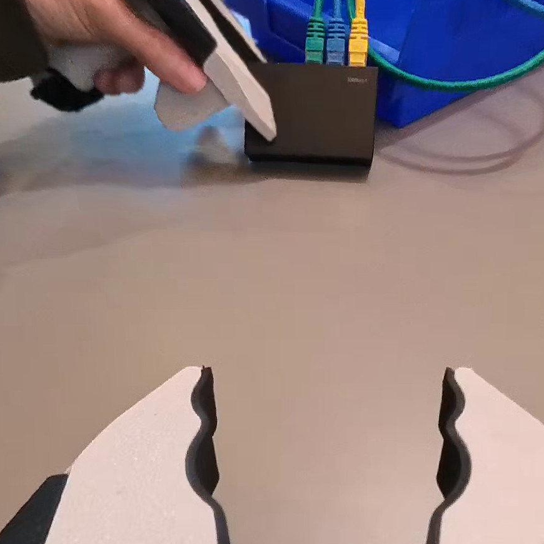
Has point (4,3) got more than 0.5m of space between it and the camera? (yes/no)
No.
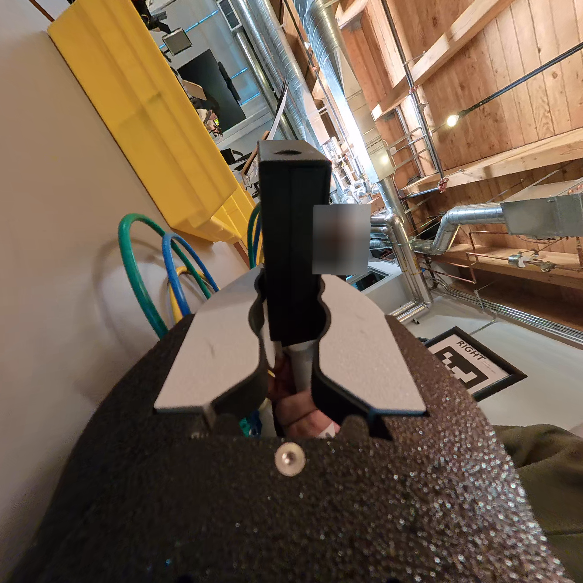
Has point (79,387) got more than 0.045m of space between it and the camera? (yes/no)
Yes.
